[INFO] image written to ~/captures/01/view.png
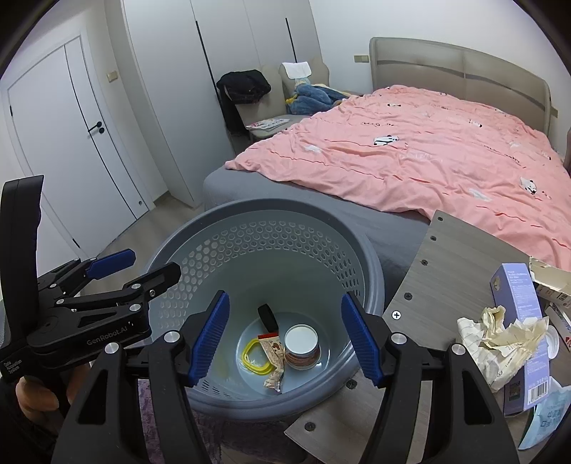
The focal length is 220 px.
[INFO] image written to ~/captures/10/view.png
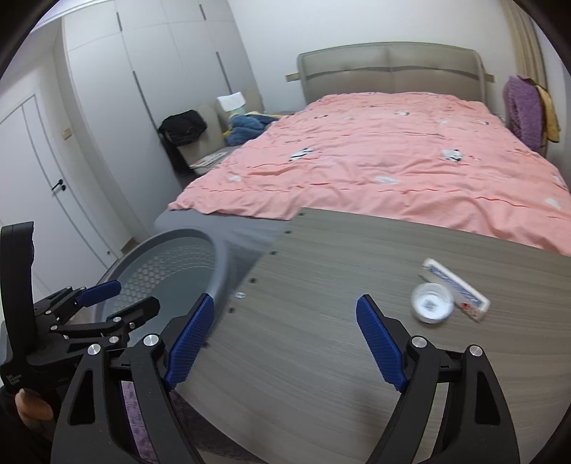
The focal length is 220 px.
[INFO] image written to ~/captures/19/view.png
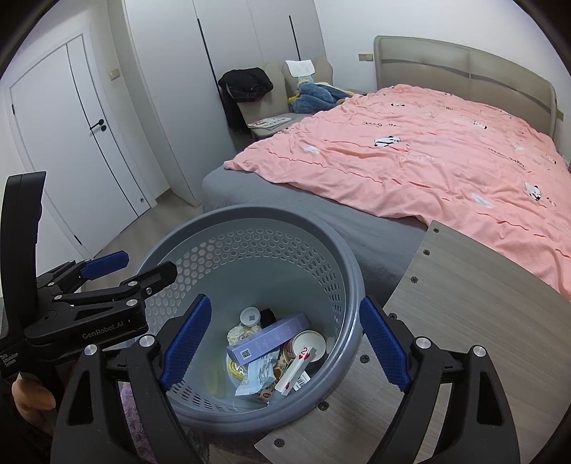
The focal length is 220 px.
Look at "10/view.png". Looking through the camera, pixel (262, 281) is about 25.9cm away.
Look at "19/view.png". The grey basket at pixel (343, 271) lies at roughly 20.1cm from the camera.
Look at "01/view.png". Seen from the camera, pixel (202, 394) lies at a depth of 12.6cm.
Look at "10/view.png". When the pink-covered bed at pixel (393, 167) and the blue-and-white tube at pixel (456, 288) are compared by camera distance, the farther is the pink-covered bed.
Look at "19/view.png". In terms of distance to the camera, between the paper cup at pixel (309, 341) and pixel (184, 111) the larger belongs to pixel (184, 111).
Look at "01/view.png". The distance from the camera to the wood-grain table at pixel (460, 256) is 19.2cm.
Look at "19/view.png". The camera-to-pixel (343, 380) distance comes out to 14.3cm.
